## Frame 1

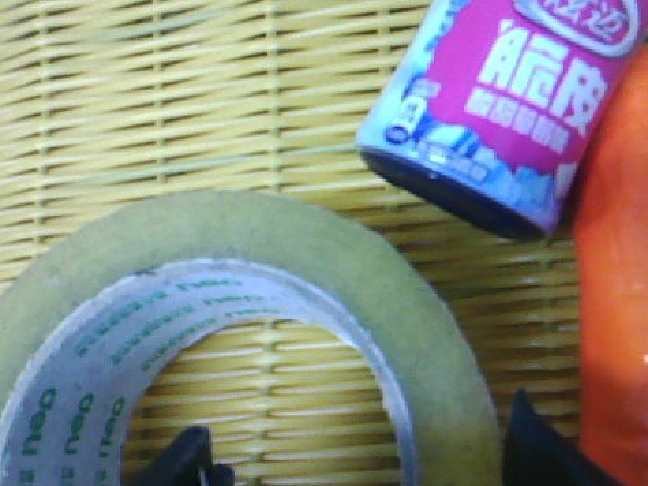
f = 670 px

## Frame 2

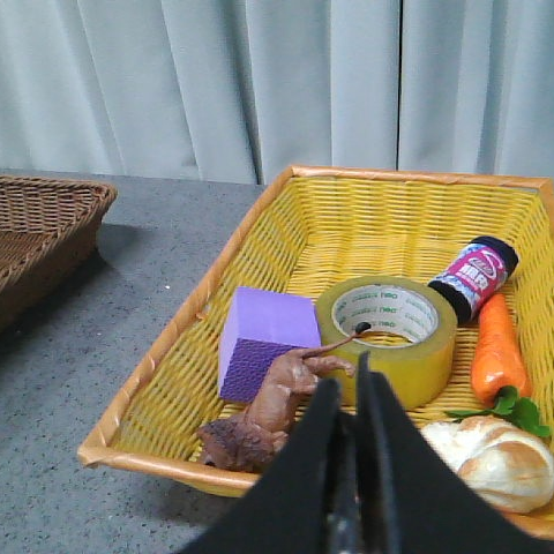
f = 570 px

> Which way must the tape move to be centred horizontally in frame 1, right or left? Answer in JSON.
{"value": "right"}
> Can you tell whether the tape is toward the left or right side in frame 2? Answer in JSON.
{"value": "right"}
